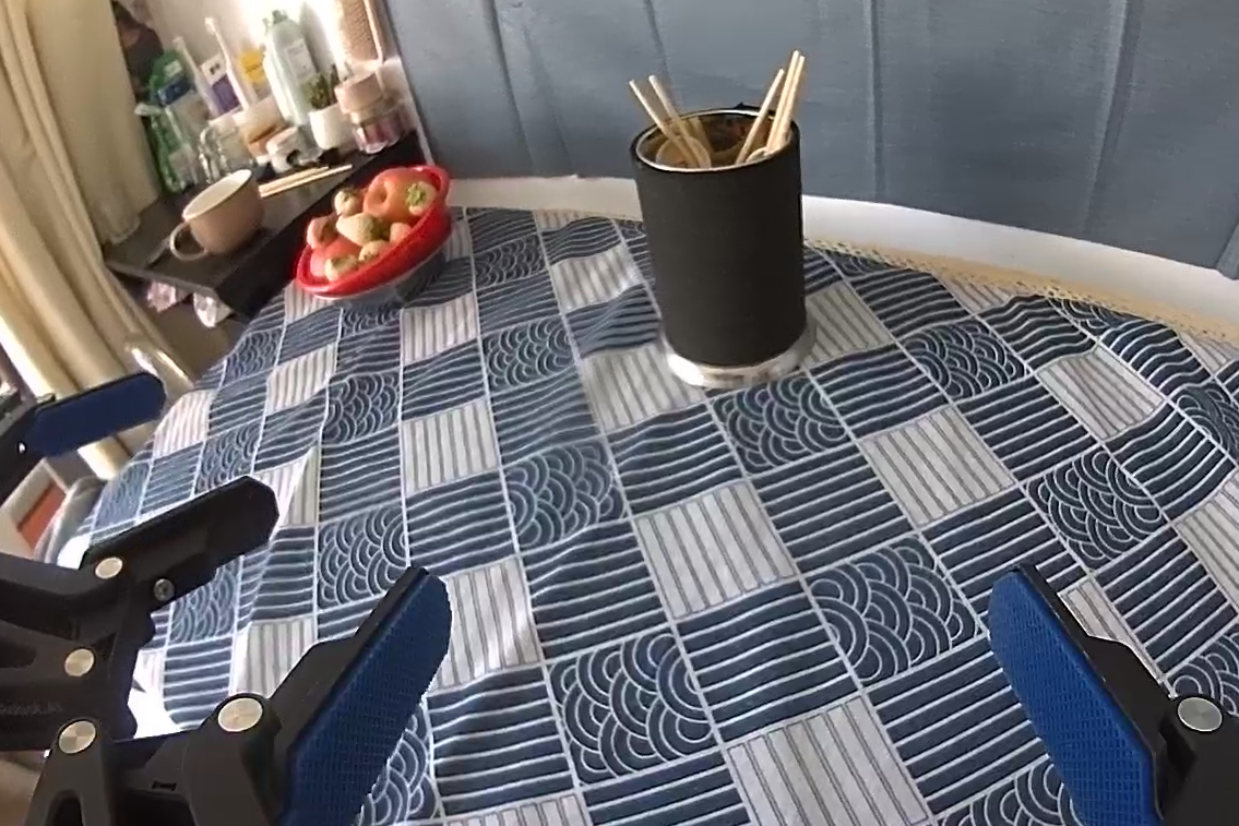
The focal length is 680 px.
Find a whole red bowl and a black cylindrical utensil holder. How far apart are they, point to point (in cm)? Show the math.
Whole red bowl: pixel (418, 247), depth ≈ 56.0 cm
Black cylindrical utensil holder: pixel (722, 227), depth ≈ 39.5 cm
Gap in the image plane ≈ 27.2 cm
Depth gap = 56.0 - 39.5 = 16.5 cm
Total distance = √(gap in the image plane² + depth gap²) = √(27.2² + 16.5²) = 31.8 cm
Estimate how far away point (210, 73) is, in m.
0.77
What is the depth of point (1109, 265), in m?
0.52
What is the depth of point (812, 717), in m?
0.30
